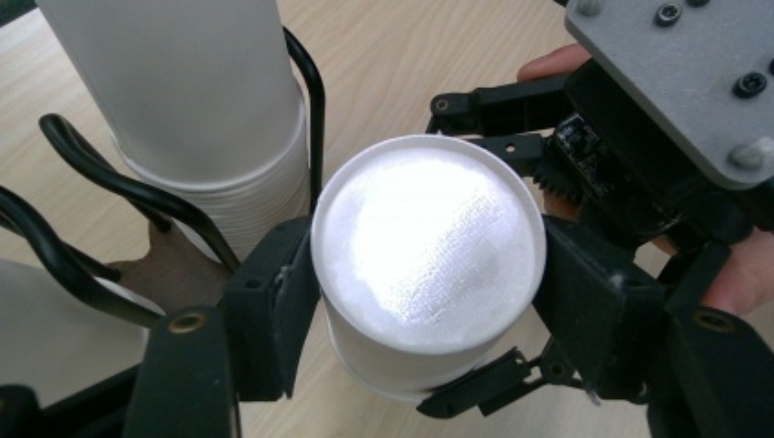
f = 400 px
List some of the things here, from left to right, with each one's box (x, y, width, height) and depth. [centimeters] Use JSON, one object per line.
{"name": "black wire cup holder", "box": [0, 27, 325, 296], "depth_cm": 22.7}
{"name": "white paper cup stack", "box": [37, 0, 272, 259], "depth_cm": 11.7}

